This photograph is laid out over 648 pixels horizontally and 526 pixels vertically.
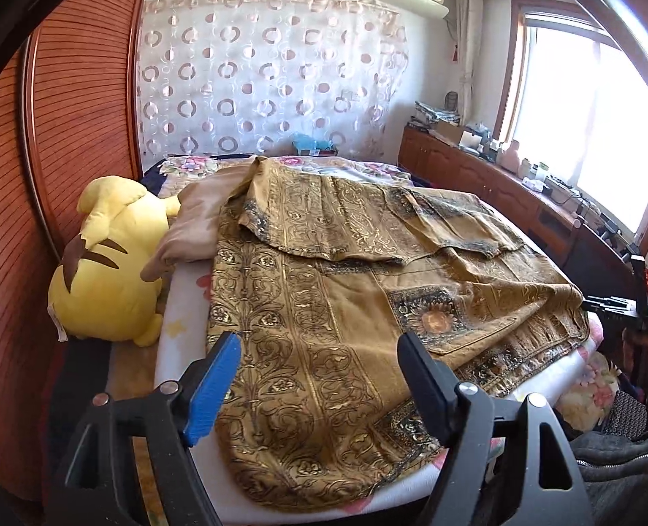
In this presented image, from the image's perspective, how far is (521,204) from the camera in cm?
113.8

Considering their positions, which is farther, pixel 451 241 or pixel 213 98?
pixel 213 98

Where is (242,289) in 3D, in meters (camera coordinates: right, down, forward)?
(-0.075, 0.025, 0.230)

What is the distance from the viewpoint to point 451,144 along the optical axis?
160.6 centimetres

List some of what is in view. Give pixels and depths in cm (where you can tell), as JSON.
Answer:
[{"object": "beige cloth", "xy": [194, 232], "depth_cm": 25.8}, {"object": "yellow plush toy", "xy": [110, 261], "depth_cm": 34.2}, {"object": "golden-brown patterned garment", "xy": [346, 291], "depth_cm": 25.7}, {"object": "wooden headboard", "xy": [72, 156]}]

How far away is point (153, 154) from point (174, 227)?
200.2cm

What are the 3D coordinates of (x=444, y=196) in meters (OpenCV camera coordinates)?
(0.246, -0.137, 0.482)

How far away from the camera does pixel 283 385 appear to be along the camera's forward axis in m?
0.164

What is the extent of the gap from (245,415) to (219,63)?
2117mm

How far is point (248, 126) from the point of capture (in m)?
1.774

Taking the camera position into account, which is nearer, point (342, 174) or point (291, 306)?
point (291, 306)

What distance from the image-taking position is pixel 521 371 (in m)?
0.188

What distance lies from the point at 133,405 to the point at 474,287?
32.0cm

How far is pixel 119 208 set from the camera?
0.373 metres

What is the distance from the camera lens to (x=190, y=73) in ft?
4.432

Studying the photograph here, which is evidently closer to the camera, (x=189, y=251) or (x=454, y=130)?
(x=189, y=251)

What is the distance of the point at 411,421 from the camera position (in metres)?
0.146

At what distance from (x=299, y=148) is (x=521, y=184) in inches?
62.12
